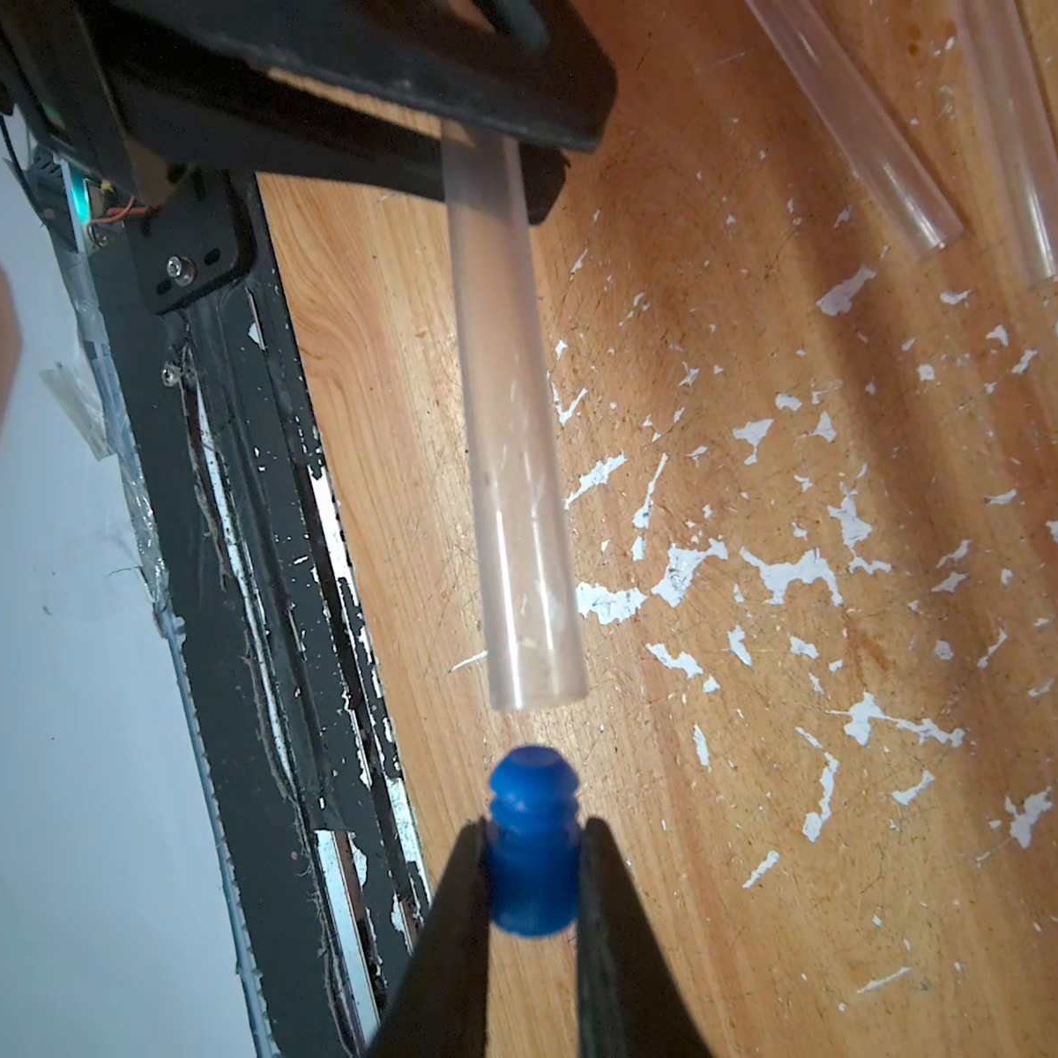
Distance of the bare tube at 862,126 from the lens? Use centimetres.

21 centimetres

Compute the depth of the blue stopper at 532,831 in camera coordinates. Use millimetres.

85 millimetres

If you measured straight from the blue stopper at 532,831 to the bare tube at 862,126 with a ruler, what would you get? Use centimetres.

24 centimetres

